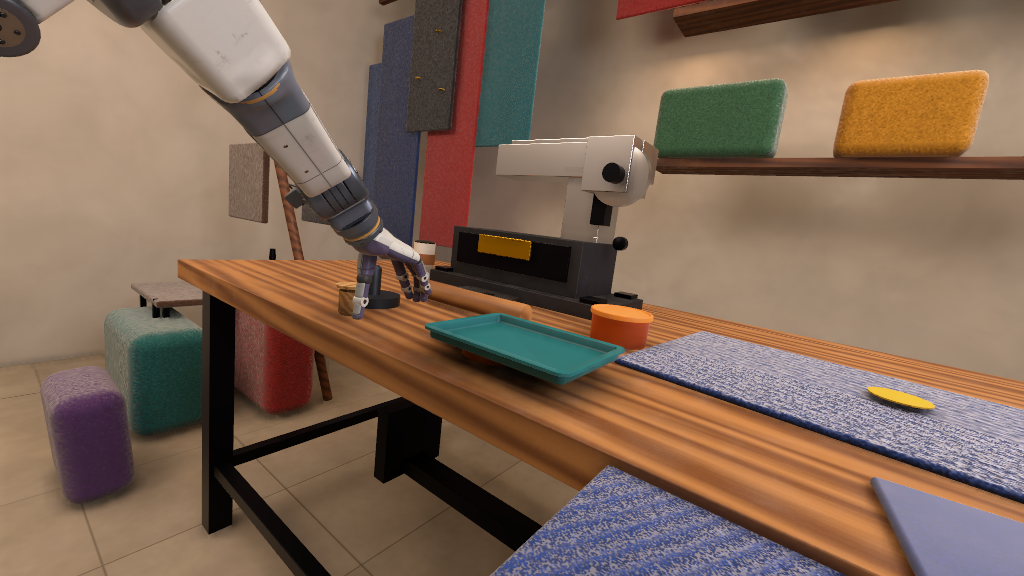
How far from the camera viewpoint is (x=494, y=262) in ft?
3.747

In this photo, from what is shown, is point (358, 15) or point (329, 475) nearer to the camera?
point (329, 475)

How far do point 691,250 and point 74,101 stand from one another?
342.4cm

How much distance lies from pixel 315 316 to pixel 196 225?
248.8 cm

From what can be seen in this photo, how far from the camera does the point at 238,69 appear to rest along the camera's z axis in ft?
0.963

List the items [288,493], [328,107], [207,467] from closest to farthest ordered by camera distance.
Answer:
[207,467], [288,493], [328,107]

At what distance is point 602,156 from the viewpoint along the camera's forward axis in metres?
0.984

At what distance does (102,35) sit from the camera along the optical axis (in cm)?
209.3

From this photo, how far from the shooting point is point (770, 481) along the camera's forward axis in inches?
13.99

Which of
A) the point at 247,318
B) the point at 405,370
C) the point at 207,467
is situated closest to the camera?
the point at 405,370

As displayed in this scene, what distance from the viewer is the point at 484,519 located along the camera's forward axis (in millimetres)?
1073

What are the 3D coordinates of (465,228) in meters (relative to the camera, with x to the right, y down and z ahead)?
(-0.138, -0.176, 1.213)

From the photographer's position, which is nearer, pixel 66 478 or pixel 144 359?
pixel 66 478

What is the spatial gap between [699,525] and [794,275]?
240.2 centimetres

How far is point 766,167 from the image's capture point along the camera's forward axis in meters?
1.780

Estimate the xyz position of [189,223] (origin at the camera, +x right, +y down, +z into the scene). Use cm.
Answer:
(-198.0, -39.6, 251.6)

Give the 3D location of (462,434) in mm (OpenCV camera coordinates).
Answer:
(-229, 678, 1896)

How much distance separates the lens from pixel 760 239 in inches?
91.55

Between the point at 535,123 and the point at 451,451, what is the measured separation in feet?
8.179

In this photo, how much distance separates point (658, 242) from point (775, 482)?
97.28 inches

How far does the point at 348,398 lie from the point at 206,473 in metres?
0.961

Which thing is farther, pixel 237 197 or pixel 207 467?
pixel 237 197

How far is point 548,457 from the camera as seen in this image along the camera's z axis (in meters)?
0.410
